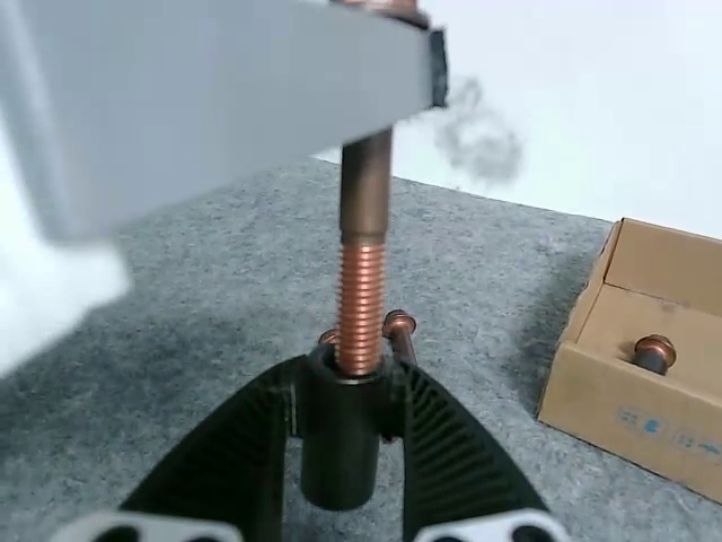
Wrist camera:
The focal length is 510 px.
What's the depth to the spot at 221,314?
Approx. 32.6 centimetres.
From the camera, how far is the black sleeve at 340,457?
Approx. 11.1 centimetres.
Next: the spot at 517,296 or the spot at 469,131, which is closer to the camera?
The spot at 517,296.
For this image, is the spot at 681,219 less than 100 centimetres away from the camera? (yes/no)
Yes.
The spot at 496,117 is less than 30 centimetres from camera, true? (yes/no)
No.
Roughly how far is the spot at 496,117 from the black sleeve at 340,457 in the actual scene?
Approx. 40.8 centimetres.
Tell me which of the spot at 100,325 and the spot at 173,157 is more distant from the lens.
The spot at 100,325.
